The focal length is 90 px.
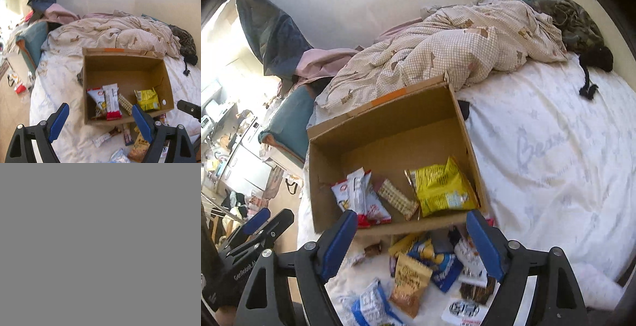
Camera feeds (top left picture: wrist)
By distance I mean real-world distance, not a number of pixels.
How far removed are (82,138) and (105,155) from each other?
8.6cm

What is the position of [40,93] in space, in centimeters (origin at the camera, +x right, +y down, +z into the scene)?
(-25.8, 5.1, 32.5)

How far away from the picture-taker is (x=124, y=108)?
29.3cm

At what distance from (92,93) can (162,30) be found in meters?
0.70

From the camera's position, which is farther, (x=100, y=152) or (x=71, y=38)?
(x=71, y=38)

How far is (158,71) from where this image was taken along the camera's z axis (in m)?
0.30

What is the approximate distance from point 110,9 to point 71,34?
1.21 m

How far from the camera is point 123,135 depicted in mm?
242

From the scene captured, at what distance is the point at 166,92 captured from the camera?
9.95 inches

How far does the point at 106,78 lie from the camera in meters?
0.33

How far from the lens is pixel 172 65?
0.48 metres

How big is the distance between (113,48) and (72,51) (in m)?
0.26

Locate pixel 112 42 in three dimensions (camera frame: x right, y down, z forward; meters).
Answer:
(0.072, -0.242, 0.514)

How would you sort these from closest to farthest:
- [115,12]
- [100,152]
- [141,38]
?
[100,152] → [141,38] → [115,12]

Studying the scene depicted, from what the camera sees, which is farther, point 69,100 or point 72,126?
point 69,100

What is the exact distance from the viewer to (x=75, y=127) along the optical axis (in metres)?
0.25

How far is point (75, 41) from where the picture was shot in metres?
0.56

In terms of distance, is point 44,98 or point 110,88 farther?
point 44,98

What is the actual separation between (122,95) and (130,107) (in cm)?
4.8

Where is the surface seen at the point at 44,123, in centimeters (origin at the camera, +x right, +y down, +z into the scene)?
(-5.3, 4.0, 6.7)

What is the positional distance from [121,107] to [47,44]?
2.137ft

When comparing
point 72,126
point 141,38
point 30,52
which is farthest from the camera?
point 141,38

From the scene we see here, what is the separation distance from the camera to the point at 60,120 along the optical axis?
0.278 ft
